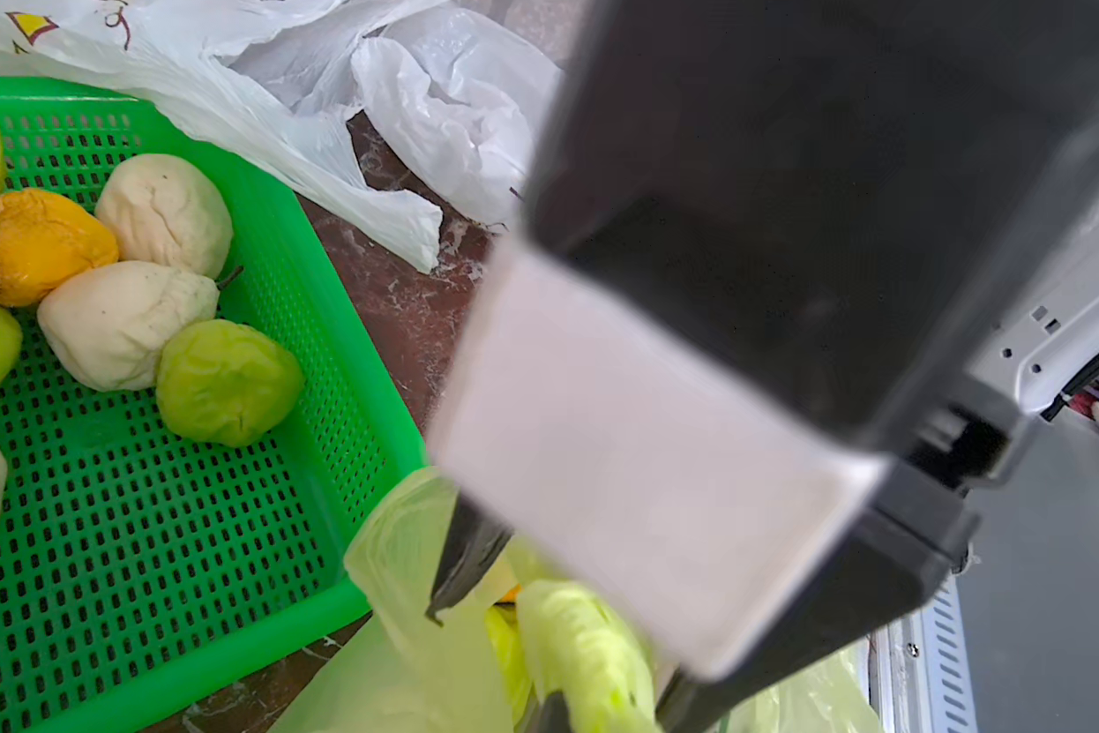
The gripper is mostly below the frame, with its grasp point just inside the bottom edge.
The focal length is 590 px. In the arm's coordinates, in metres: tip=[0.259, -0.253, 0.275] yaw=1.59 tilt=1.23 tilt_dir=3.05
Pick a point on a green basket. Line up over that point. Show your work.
Green basket: at (157, 572)
Where the gripper would land: (592, 720)
Gap right in the picture ~ -0.163 m
Gap up in the picture ~ 0.117 m
Picture right, in the arm's axes = (cos(yaw), sin(yaw)) = (cos(1.59), sin(1.59)) = (-0.019, 1.000)
Picture up, in the arm's axes = (-sin(yaw), cos(yaw)) = (-1.000, -0.019)
Move = gap right * picture right + gap up * picture up = -0.163 * (-0.019, 1.000) + 0.117 * (-1.000, -0.019) = (-0.114, -0.165) m
Target = tip + move = (0.259, -0.253) + (-0.114, -0.165) = (0.145, -0.418) m
Length of the move = sqrt((-0.114)**2 + (-0.165)**2) = 0.201 m
Lined up before moving (within 0.02 m)? 0.201 >= 0.02, so no
